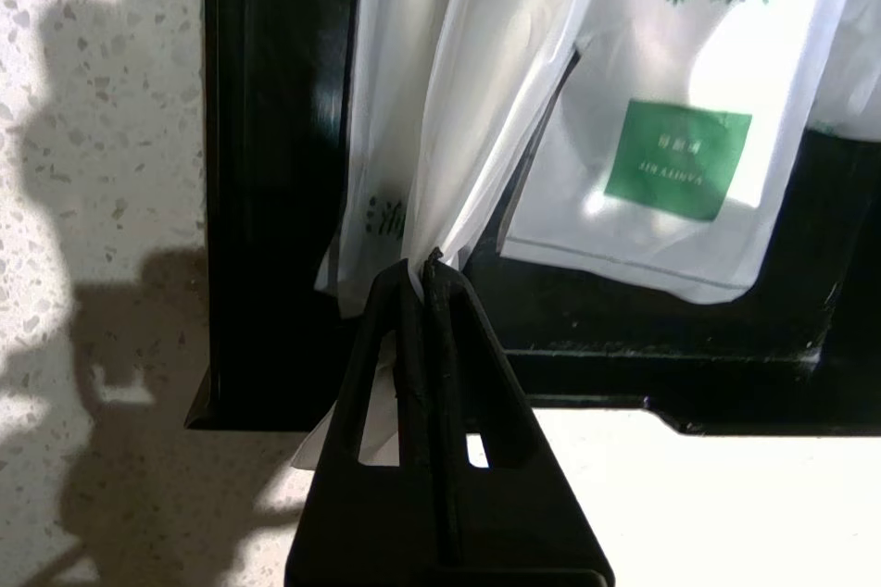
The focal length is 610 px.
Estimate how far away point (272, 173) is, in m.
0.174
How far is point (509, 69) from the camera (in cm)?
13.7
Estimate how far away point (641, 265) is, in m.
0.167
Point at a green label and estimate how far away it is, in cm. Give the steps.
Position in the image: (665, 184)
Opposite edges: (620, 139), (735, 171)
Apparent size = √((735 − 620)² + (171 − 139)²) = 119 px
True size ≈ 3.0 cm
Depth = focal length × true size ÷ apparent size = 610 × 3.0 ÷ 119 = 15.4 cm
